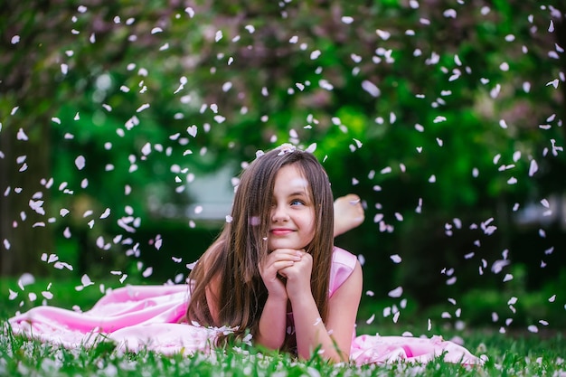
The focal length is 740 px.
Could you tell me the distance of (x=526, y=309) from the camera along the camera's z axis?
286 inches

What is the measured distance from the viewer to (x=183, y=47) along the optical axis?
6.33 metres

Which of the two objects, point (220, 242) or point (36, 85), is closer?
point (220, 242)

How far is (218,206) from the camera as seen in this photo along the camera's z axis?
102ft

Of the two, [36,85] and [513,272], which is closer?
[36,85]

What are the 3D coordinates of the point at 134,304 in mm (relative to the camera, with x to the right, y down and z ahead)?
(-803, 625, 4012)

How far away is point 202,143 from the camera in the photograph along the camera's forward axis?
7.16 meters

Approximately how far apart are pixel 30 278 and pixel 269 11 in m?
3.10

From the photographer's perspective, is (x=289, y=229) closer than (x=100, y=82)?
Yes

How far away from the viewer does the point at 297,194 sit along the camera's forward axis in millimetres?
3018

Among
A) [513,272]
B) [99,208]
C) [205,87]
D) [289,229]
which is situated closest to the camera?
[289,229]

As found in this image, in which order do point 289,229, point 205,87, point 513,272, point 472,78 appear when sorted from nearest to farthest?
1. point 289,229
2. point 472,78
3. point 205,87
4. point 513,272

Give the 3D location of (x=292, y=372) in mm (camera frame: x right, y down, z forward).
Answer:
(29, 559, 2262)

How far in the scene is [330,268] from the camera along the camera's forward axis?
10.2 feet

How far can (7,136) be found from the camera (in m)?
9.87

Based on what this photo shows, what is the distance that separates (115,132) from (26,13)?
297 inches

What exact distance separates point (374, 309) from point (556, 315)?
6.47 feet

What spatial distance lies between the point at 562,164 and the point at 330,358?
7.53 m

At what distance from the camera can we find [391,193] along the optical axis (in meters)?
9.33

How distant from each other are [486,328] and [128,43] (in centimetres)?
407

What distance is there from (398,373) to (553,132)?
502 cm

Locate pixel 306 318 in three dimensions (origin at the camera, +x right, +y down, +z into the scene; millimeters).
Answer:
(88, 497, 2834)

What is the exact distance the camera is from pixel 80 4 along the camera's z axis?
5.47 metres
